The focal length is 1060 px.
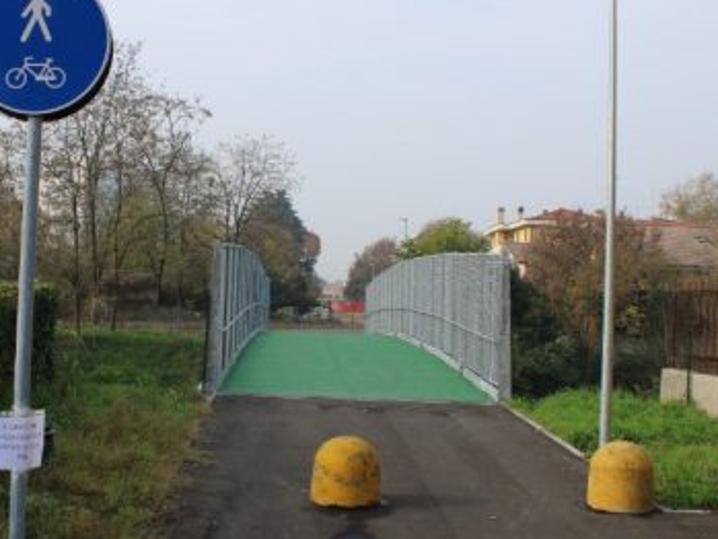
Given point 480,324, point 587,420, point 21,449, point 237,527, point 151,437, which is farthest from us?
point 480,324

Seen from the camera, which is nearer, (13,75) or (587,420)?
(13,75)

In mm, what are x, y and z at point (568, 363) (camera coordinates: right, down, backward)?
(4546, 2052, -23656)

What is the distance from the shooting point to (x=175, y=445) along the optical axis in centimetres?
1068

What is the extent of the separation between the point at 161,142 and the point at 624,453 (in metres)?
29.1

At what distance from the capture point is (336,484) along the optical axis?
8303 millimetres

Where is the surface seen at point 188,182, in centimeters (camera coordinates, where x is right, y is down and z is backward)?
(-634, -325, -3924)

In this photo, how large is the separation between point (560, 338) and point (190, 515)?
1787 cm

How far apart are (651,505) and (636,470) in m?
0.35

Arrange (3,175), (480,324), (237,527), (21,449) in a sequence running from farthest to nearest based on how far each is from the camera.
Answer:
(3,175) → (480,324) → (237,527) → (21,449)

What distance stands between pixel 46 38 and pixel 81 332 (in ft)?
76.7

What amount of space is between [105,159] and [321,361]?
1268 centimetres

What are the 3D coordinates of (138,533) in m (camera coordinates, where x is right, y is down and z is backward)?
(-1.48, 1.78, -6.99)

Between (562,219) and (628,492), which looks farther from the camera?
(562,219)

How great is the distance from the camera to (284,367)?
65.0 feet

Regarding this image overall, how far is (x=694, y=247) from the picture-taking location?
2235 inches

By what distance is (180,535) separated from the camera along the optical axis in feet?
23.8

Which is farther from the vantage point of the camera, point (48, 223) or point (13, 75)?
point (48, 223)

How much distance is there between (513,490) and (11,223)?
1108 inches

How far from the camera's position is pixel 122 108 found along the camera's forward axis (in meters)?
30.8

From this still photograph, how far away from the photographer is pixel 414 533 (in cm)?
763

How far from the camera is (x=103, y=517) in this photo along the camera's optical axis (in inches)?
287

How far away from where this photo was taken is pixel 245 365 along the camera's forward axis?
19.7 m
